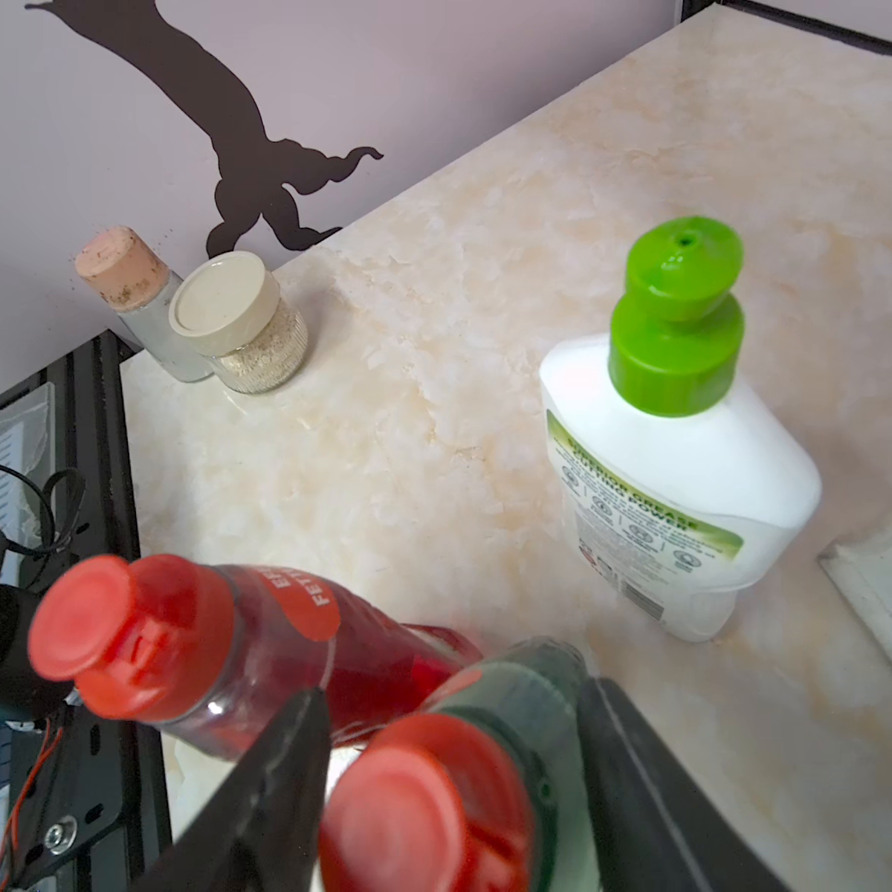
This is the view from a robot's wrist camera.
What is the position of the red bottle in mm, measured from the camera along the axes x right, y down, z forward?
[-52, 39, 97]
